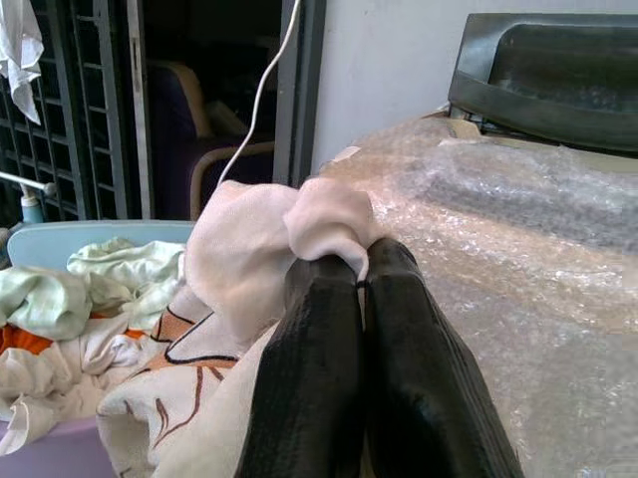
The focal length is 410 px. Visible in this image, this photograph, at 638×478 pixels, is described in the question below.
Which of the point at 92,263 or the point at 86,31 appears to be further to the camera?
the point at 86,31

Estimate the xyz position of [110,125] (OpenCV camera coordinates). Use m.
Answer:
(-0.690, -0.360, 1.333)

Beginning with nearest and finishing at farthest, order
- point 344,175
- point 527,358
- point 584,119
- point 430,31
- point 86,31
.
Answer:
point 527,358
point 344,175
point 584,119
point 430,31
point 86,31

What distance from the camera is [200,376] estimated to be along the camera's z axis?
0.104 m

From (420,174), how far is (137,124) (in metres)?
1.312

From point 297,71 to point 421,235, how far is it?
2.284 ft

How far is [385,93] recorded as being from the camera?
87.6 cm

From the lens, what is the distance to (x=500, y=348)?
26.5 centimetres

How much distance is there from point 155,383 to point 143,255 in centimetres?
58.5

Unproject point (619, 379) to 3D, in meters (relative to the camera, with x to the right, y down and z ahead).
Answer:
(0.185, 0.090, 0.244)

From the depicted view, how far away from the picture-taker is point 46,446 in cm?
36.1

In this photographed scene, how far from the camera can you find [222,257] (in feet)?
0.330

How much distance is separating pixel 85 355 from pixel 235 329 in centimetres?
51.2

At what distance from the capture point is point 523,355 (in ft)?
0.854

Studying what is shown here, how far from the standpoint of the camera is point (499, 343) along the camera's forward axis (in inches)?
10.56

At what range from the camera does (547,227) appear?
1.039 ft

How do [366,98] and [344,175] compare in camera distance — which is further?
[366,98]

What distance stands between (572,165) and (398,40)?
1.953 feet

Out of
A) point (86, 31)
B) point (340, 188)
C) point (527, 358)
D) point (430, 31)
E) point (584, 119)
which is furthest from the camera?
point (86, 31)

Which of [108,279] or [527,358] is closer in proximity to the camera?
[527,358]

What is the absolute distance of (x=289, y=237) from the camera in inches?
3.39

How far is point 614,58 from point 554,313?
42.4 cm

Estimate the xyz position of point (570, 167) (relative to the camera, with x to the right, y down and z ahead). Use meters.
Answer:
(0.214, -0.056, 0.336)
